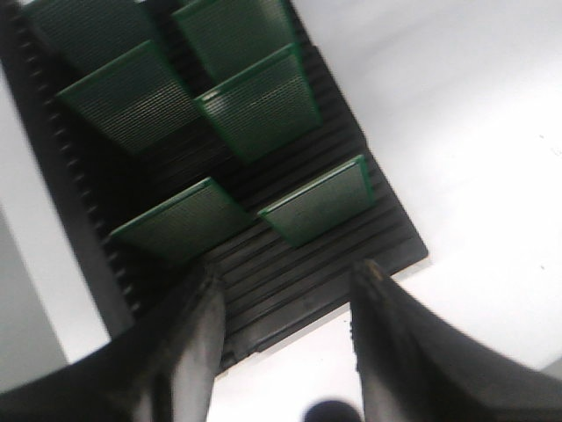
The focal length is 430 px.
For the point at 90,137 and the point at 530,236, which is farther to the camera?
the point at 530,236

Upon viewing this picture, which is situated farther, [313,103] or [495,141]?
[495,141]

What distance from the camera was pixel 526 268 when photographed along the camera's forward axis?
30.7cm

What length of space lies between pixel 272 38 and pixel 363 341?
0.215 meters

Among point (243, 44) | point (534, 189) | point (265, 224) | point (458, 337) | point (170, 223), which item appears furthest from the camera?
point (534, 189)

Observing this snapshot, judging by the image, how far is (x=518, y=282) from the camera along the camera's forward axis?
306mm

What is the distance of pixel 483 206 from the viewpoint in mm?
315

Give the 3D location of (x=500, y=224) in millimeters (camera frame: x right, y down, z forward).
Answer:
(158, 24, 313)

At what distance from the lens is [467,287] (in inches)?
12.10

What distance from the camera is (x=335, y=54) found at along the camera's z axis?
1.107ft

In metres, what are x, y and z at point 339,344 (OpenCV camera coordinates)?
(0.041, 0.108, 0.306)

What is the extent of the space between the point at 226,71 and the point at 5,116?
185mm

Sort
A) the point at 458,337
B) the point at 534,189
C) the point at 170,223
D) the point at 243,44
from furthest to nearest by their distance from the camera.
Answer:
the point at 534,189 → the point at 243,44 → the point at 170,223 → the point at 458,337

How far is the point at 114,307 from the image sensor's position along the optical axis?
220mm

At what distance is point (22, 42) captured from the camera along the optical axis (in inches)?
9.53

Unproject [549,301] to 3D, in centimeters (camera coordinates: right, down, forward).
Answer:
(18.7, 7.7, 30.4)

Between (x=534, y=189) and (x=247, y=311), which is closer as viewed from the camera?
(x=247, y=311)

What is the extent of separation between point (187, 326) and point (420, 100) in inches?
11.30

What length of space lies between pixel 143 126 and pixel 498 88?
26.1cm

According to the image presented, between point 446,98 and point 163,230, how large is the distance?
0.229 meters

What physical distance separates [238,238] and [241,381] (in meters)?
0.102

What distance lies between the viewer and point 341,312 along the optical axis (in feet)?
1.009

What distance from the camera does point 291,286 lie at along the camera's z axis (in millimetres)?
285
